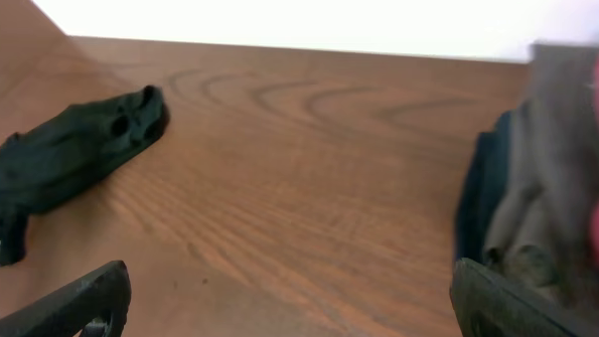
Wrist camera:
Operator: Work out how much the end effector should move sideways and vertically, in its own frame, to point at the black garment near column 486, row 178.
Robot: Right: 175 mm, then down: 57 mm
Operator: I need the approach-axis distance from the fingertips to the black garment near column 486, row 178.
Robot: 186 mm
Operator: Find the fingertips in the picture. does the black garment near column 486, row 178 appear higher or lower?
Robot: Higher
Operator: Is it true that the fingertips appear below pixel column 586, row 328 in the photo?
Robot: No
